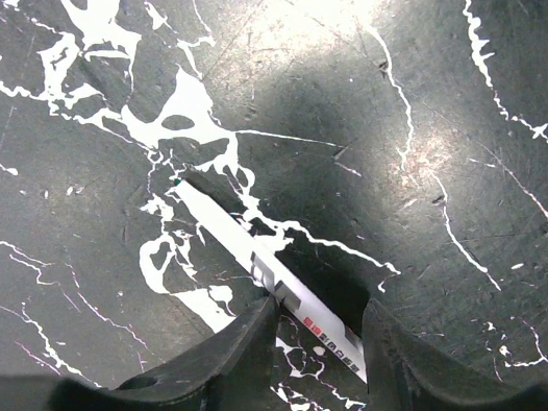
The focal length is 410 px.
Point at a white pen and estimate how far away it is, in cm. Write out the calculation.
Pixel: (251, 255)
Edges: (266, 287), (285, 267)
Size in the image = √((285 - 266)² + (287 - 267)²) = 28 px
True size ≈ 1.0 cm
Depth = focal length · true size / size in the image = 410 · 1.0 / 28 = 14.6 cm
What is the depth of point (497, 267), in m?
0.15
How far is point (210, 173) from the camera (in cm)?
13.1
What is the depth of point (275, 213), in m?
0.14
